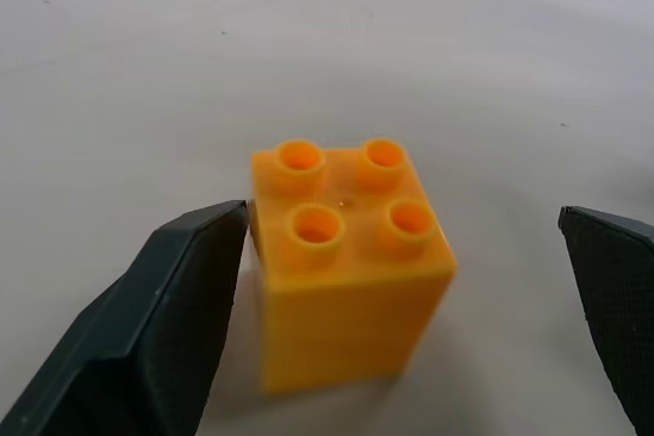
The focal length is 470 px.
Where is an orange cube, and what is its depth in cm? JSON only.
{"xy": [352, 262], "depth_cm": 8.3}
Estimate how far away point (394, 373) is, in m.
0.11
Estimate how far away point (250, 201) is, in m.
0.10
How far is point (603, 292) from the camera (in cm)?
8.4
